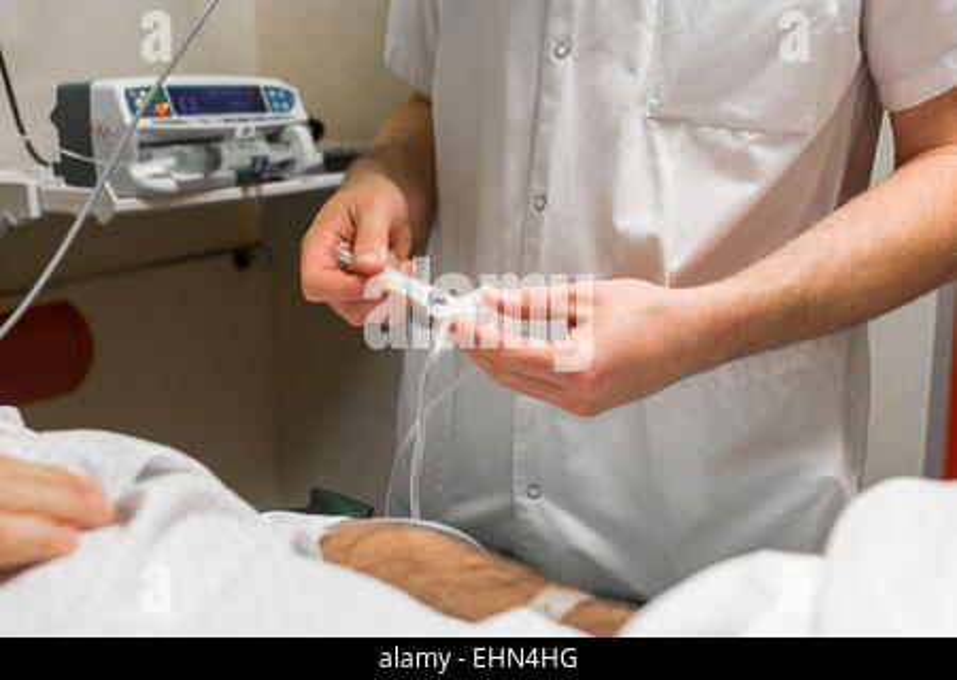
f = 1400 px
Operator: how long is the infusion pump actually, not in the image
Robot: Roughly 0.32 m.
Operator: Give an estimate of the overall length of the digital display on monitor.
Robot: About 0.12 m, I think.
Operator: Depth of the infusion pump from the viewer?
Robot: Looks like 1.74 m.
